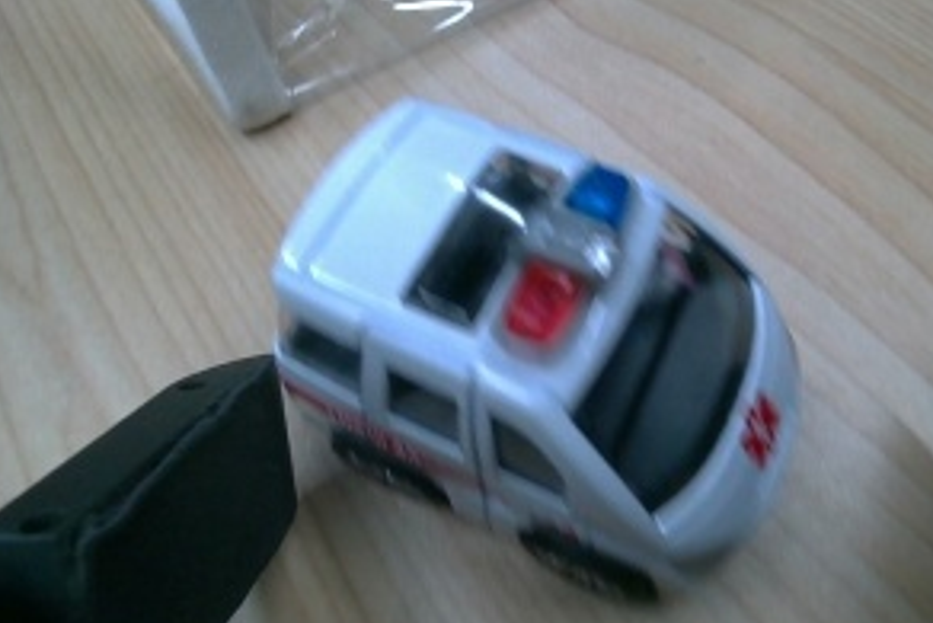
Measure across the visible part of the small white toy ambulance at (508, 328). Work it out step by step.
Real size ≈ 6.8 cm
Opposite edges: (297, 221), (785, 468)
Apparent size = √((785 − 297)² + (468 − 221)²) = 547 px
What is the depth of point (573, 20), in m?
0.140
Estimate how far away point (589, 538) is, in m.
0.084
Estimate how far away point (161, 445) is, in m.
0.062
